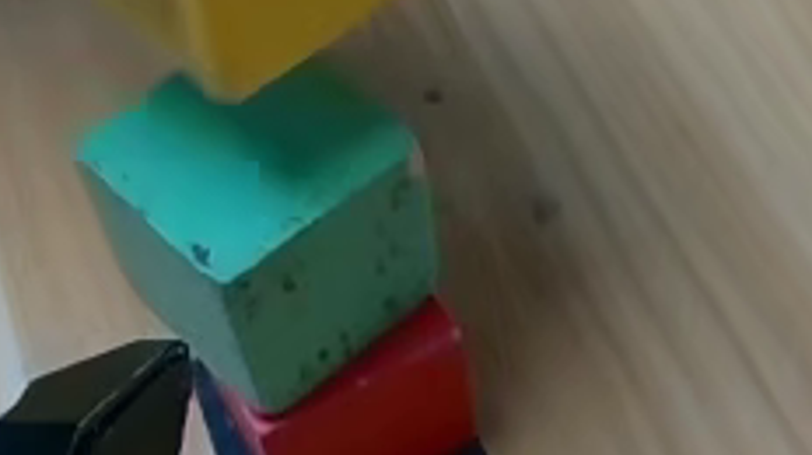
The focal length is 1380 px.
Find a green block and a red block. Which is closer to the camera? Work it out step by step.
Green block: at (267, 222), depth ≈ 20.7 cm
Red block: at (393, 414), depth ≈ 25.0 cm
Comparison: 20.7 < 25.0
Closer to the camera: green block
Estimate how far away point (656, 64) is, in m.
0.325
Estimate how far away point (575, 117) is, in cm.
31.8
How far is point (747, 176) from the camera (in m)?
0.305
